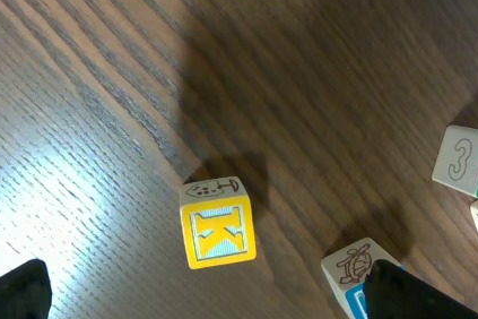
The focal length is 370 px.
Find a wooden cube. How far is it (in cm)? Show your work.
Location: (216, 212)
Endpoints: (210, 180), (223, 263)
Apparent size = √((223 − 210)² + (263 − 180)²) = 84 px
Real size ≈ 3.7 cm
Distance from the camera = focal length × real size / apparent size = 370 × 3.7 / 84 = 16.3 cm
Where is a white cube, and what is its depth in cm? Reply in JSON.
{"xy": [346, 265], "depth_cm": 18.3}
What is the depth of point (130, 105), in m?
0.172
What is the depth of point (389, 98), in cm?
18.0
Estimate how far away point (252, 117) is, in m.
0.177
